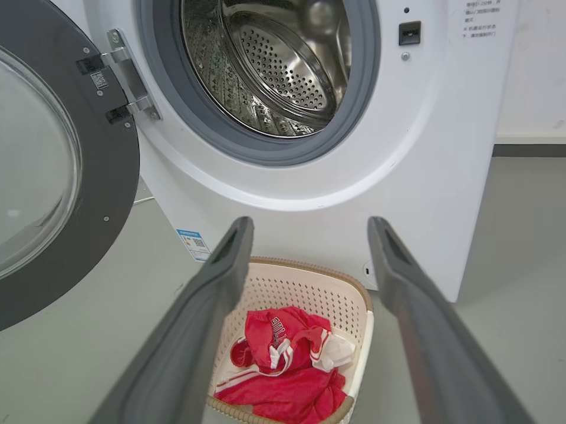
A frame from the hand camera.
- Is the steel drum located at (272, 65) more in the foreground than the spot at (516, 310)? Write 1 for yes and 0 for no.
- 0
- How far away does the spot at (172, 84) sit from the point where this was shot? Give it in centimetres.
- Approx. 46.0 centimetres.
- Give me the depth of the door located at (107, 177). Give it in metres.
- Approx. 0.474 metres.
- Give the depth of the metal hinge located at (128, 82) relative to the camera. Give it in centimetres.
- Approx. 46.9 centimetres.
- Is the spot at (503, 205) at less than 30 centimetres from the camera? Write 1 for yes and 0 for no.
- 0
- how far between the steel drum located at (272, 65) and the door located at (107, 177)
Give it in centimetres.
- Approx. 49.4 centimetres.
